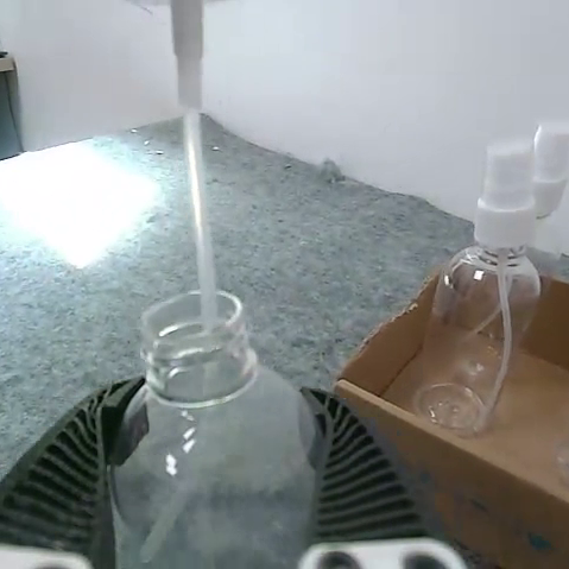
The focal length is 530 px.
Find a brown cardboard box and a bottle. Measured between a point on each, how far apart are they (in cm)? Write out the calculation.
Brown cardboard box: at (504, 503), depth ≈ 22.0 cm
Bottle: at (214, 473), depth ≈ 9.9 cm
Offset in the image plane ≈ 12.6 cm
Depth offset = 22.0 - 9.9 = 12.1 cm
Straight-line distance = √(offset in the image plane² + depth offset²) = √(12.6² + 12.1²) = 17.5 cm
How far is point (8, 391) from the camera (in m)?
0.296
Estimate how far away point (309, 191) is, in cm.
56.4
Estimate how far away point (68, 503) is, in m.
0.087
